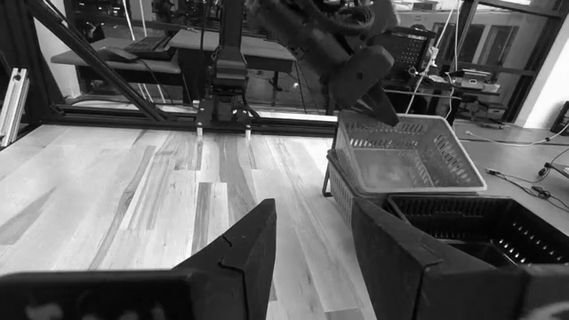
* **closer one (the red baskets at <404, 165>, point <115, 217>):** point <115, 217>
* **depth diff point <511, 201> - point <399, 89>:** -210.6cm
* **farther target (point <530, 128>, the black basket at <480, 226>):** point <530, 128>
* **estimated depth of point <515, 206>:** 30.2cm
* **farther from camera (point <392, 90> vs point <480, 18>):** point <480, 18>
